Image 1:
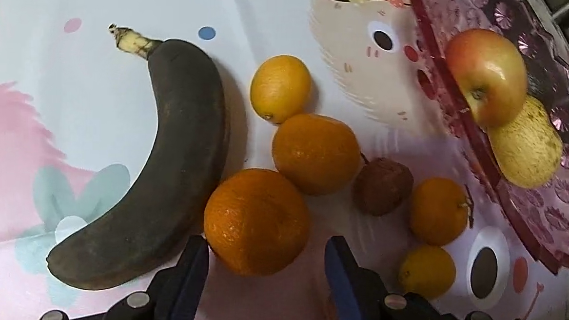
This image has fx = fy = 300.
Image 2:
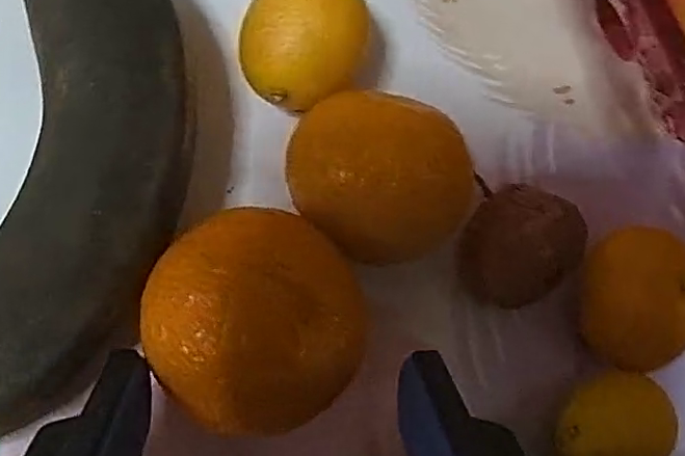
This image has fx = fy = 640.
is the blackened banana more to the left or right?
left

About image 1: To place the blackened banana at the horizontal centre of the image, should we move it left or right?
right

